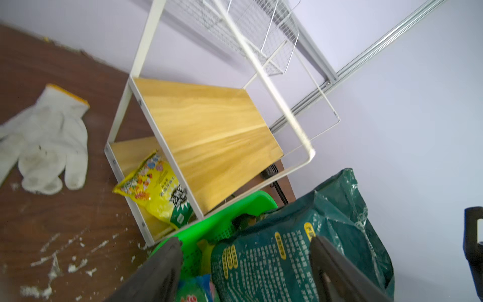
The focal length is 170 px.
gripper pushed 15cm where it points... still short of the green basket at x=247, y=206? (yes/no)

Yes.

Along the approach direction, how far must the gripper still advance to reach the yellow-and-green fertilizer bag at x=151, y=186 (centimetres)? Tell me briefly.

About 19.5cm.

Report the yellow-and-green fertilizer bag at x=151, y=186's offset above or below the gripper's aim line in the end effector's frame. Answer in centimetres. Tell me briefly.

Move 11.6cm down.

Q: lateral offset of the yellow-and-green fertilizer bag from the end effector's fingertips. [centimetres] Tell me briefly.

About 17.4cm left, I think.

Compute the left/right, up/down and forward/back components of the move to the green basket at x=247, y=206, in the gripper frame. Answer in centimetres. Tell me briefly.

It's 1.0cm right, 23.8cm down and 26.8cm forward.

